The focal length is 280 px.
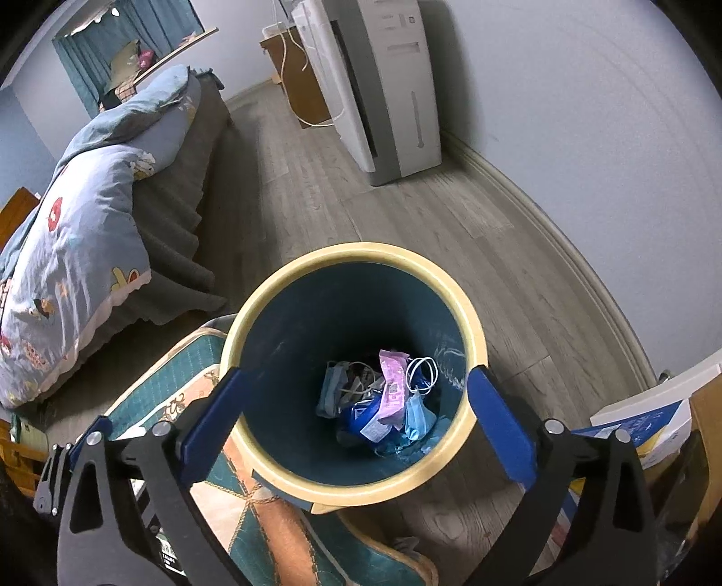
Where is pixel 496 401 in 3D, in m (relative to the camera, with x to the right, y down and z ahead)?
(0.050, 0.038, 0.086)

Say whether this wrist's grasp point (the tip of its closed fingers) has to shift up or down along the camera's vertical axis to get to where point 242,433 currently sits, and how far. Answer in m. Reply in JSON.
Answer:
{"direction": "down", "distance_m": 0.094}

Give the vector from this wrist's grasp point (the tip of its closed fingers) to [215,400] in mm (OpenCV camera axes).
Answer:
(-51, 1, -45)

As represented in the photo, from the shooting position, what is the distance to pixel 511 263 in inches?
20.91

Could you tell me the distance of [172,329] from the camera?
680 millimetres

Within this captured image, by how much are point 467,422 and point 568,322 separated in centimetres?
41.8

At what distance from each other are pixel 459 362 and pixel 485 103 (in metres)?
0.577

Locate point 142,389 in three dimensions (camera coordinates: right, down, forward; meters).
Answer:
(-0.330, 0.144, 0.312)

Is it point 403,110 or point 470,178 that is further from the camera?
point 470,178

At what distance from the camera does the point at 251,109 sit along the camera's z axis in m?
1.656

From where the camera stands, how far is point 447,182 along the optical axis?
698 mm

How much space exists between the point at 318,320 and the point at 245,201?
29.14 inches

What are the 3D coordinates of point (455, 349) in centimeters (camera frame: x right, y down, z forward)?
(9.6, 5.3, 25.7)

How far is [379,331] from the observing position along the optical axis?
41.3cm

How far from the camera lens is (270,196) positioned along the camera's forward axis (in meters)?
0.868

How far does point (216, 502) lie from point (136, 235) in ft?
1.367

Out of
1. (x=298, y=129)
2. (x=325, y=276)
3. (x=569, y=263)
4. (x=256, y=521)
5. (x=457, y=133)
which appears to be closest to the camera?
(x=256, y=521)

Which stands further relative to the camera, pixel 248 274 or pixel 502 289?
pixel 248 274

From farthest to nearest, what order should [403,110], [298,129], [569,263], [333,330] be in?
1. [298,129]
2. [403,110]
3. [569,263]
4. [333,330]

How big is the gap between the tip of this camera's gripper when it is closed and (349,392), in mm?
305

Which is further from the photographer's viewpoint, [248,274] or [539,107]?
[248,274]

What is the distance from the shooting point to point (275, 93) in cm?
173.2

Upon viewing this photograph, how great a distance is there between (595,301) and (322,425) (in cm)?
55.4

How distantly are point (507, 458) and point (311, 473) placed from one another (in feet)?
0.705

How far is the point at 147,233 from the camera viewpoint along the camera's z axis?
43.5cm

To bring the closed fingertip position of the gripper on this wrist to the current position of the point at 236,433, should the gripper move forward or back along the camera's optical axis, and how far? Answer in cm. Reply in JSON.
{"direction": "forward", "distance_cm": 9.1}

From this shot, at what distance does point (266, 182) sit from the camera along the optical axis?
92.8cm
